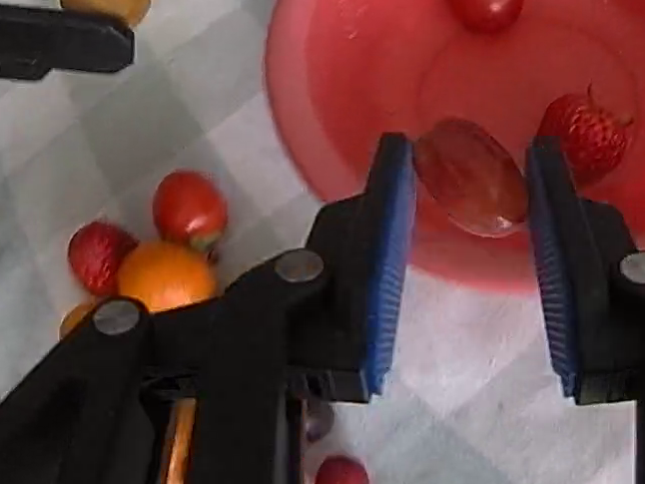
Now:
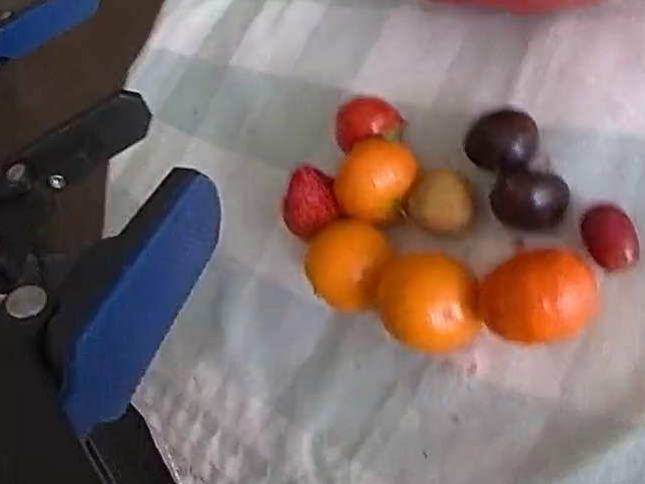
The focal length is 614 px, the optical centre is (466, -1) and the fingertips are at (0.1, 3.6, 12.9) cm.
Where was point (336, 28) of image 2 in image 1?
[232, 39]
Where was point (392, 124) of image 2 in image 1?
[212, 228]
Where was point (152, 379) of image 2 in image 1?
out of view
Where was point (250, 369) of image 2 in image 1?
out of view
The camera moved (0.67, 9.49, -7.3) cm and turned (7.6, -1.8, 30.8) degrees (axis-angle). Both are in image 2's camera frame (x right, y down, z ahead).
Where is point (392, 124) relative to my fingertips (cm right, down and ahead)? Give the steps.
Match in image 1: (212, 228)
Lens distortion: too large to triangulate
Depth by eye ≈ 27.3 cm
Right of the camera = (x - centre x) · depth / focal length = (392 - 466) · 27.3 / 614 = -3.3 cm
Down from the camera = (y - centre y) · depth / focal length = (124 - (-1)) · 27.3 / 614 = 5.6 cm
Offset = (right, down, depth) - fingertips = (-3.3, 5.6, 27.3) - (0.1, 3.6, 12.9) = (-3.4, 2.0, 14.4) cm
Would the fingertips close on that exact spot? no
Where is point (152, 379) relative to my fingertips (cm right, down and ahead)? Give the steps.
Match in image 1: out of view, so can't triangulate
Depth by eye ≈ 23.9 cm
Right of the camera ≈ -16.1 cm
Down from the camera ≈ 19.4 cm
Offset = (right, down, depth) - fingertips = (-16.1, 19.4, 23.9) - (0.1, 3.6, 12.9) = (-16.2, 15.8, 11.0) cm
Would the fingertips close on that exact spot? no
